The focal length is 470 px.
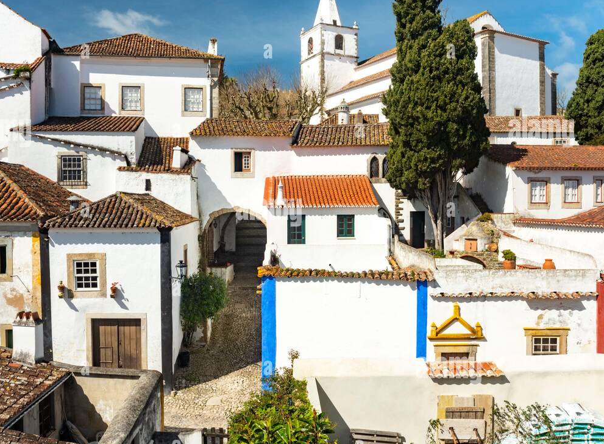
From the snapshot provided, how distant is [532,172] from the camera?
72.7ft

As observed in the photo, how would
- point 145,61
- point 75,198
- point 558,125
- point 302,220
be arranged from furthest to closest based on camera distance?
1. point 558,125
2. point 145,61
3. point 302,220
4. point 75,198

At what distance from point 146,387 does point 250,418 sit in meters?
2.57

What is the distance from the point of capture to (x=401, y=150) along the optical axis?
68.6 ft

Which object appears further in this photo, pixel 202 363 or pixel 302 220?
pixel 302 220

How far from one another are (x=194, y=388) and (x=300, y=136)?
13.3 metres

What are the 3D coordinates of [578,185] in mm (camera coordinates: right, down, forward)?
(12535, -1641, 22424)

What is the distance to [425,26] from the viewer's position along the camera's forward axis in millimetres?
21271

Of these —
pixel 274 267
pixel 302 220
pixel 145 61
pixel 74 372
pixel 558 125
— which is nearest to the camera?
pixel 74 372

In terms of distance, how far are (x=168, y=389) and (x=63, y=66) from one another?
18.4 m

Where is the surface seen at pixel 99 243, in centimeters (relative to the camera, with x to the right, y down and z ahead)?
(-568, 60, 1277)

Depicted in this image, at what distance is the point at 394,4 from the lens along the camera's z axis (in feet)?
72.3

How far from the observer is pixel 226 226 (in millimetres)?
29812

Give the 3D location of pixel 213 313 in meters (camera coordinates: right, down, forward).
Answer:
(-3.02, 3.12, 15.71)

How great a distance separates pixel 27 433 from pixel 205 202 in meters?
15.3

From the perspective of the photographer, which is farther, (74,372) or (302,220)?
(302,220)

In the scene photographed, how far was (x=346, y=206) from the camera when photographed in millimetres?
19227

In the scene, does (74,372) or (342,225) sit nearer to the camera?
(74,372)

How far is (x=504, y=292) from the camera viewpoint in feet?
39.1

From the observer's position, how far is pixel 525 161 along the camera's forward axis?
73.5 feet

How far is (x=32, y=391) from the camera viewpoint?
24.5ft

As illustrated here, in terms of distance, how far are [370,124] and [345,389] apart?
1751 cm

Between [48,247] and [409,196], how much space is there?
1532 centimetres
